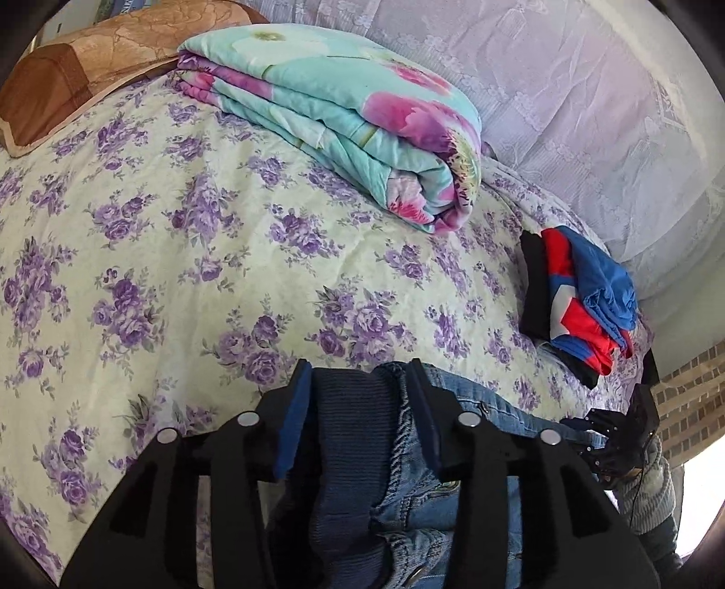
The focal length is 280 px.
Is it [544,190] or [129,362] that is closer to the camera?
[129,362]

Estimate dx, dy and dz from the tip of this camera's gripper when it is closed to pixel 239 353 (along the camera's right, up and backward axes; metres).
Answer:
(-0.070, 0.003, -0.020)

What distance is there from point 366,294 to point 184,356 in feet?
0.456

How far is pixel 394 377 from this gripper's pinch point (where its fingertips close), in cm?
1.8

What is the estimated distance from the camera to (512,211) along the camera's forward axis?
0.527 meters

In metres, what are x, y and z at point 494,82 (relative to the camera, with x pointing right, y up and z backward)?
(0.297, 0.476, -0.420)

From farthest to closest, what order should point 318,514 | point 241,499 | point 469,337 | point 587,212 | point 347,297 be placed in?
point 587,212 > point 469,337 > point 347,297 > point 318,514 > point 241,499

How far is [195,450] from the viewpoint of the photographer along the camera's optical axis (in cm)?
6.4

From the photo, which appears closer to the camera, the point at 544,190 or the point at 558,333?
the point at 558,333

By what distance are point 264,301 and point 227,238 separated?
54 millimetres

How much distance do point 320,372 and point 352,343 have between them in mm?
75

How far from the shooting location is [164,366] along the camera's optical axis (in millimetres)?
122

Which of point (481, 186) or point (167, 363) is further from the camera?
point (481, 186)

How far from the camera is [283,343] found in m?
0.168

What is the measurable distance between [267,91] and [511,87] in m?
0.530

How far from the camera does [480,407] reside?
0.572 ft

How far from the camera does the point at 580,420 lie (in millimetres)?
301

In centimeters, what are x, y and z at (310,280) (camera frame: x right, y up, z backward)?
(-3.5, 1.3, -20.0)

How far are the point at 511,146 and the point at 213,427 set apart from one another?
75.0 centimetres

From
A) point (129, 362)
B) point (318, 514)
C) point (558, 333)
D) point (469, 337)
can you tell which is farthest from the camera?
point (558, 333)

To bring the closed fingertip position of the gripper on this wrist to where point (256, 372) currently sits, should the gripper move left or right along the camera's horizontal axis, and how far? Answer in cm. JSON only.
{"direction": "left", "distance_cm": 5.9}

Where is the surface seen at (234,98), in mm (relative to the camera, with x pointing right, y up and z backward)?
(-148, 237, -242)

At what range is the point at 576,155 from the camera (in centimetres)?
45.7

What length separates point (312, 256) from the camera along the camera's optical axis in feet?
0.693

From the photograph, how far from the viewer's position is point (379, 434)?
0.364 ft

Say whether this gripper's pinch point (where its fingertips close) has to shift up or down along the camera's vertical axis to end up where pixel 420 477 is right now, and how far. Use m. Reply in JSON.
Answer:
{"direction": "down", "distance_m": 0.059}
